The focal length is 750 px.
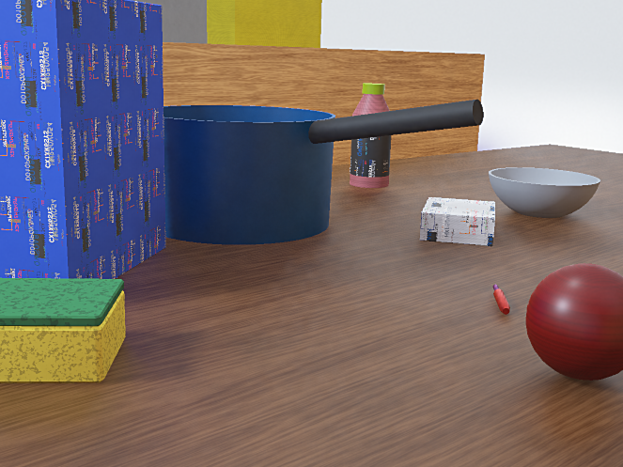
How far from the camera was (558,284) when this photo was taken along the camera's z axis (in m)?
0.416

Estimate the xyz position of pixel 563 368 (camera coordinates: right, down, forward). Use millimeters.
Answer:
(141, 76, 417)

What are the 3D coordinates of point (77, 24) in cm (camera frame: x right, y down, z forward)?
(-15.8, -14.1, 50.9)

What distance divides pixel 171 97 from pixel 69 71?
72.9 centimetres

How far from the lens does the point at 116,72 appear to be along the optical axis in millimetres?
570

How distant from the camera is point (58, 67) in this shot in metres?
0.491

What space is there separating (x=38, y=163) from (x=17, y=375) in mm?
162

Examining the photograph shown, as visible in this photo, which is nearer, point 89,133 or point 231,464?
point 231,464

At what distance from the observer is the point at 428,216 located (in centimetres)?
73.5

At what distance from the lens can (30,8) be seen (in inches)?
19.13

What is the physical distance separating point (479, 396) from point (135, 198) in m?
0.337

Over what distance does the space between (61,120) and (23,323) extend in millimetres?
157

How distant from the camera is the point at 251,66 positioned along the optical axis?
1.309 meters

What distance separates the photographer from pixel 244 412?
15.17 inches

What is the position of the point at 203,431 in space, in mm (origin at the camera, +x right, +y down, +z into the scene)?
(-52, 95, 365)

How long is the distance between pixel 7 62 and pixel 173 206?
242 millimetres

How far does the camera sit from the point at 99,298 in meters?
0.431

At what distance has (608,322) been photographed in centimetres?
39.7

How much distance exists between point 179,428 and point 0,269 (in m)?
0.239
